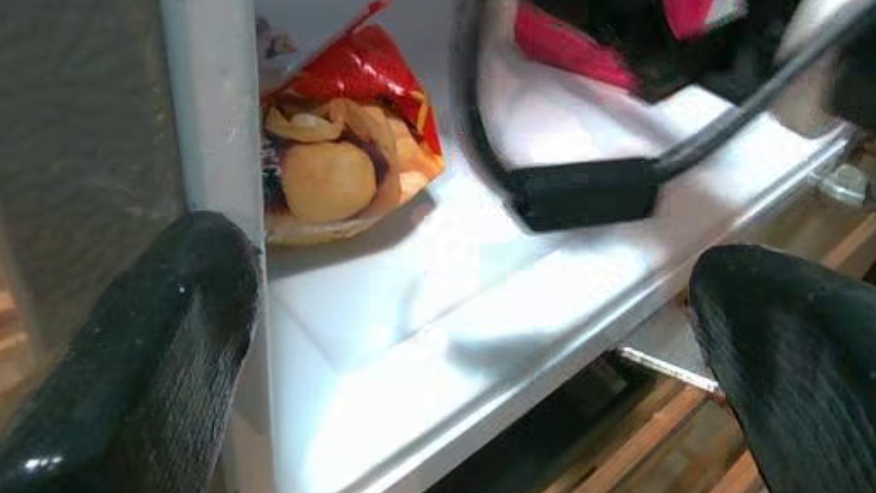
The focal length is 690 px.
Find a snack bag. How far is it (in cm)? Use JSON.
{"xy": [349, 141], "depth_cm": 22.4}
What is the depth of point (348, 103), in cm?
23.3
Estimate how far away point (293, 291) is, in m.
0.23
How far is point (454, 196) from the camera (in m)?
0.28
